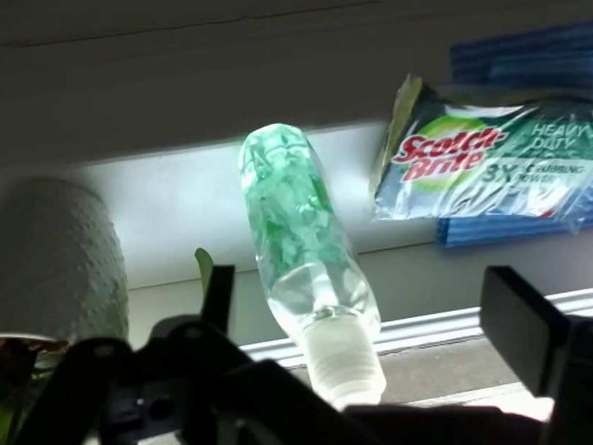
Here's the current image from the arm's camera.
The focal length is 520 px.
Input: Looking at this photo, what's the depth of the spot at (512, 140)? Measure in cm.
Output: Roughly 27.2cm from the viewpoint.
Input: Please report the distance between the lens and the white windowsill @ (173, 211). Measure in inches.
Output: Depth: 11.6in.
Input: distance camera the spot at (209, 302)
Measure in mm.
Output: The depth is 132mm.
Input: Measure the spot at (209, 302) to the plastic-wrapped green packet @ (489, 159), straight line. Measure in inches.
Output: ~7.7in
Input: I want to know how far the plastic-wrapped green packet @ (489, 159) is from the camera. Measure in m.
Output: Around 0.277m.
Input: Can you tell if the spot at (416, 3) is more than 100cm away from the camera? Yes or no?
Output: No.
